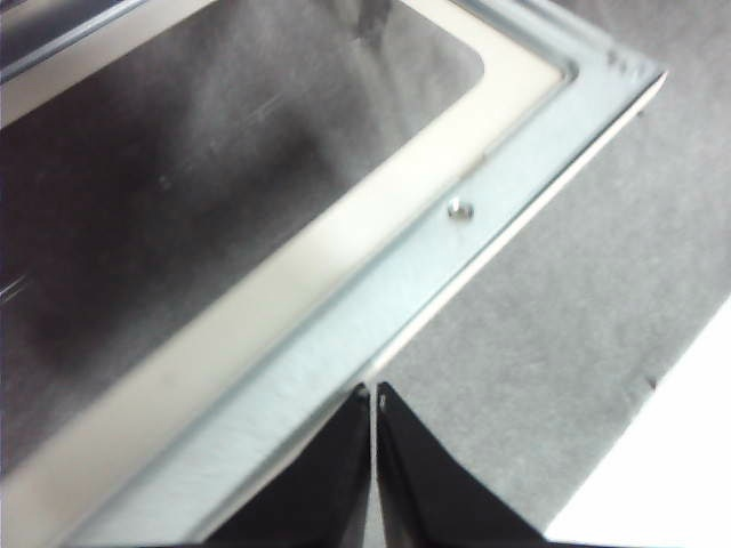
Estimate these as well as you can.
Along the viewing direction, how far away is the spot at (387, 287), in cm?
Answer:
15
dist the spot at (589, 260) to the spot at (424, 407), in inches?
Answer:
5
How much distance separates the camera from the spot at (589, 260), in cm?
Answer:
29
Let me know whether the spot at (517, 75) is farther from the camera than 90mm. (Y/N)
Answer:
Y
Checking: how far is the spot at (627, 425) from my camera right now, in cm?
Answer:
29
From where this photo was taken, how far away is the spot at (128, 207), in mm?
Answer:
215
